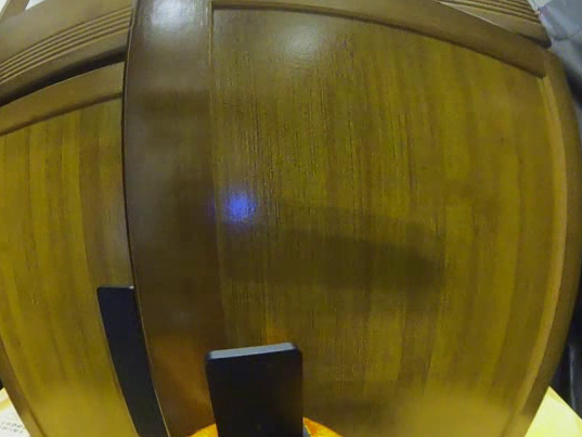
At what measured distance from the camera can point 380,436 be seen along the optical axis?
0.167m

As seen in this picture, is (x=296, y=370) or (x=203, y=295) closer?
(x=296, y=370)

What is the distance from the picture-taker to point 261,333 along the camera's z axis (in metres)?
0.154

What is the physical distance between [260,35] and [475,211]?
0.459 feet

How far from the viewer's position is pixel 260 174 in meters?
0.153

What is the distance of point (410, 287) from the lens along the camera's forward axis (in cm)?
16.0

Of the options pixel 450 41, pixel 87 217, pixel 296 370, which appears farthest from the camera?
pixel 87 217

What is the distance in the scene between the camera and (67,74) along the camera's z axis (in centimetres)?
22.8

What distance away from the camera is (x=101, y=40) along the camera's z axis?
8.79 inches

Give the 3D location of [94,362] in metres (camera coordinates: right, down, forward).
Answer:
(-0.167, 0.133, 0.238)

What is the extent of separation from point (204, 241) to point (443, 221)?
11.2cm

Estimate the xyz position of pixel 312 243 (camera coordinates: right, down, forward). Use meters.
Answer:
(0.010, 0.013, 0.157)

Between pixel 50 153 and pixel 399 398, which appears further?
pixel 50 153

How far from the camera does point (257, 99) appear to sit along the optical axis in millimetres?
151

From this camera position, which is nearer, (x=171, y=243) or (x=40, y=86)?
(x=171, y=243)

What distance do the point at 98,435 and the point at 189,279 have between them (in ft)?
0.926

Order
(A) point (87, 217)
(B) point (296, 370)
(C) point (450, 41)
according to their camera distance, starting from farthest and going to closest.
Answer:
1. (A) point (87, 217)
2. (C) point (450, 41)
3. (B) point (296, 370)

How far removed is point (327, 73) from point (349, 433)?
218 millimetres

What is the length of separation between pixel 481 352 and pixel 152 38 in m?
0.251

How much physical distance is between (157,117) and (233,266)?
84mm

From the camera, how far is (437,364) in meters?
0.164

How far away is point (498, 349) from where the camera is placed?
162 mm

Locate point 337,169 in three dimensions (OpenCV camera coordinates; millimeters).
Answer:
(21, -25, 154)
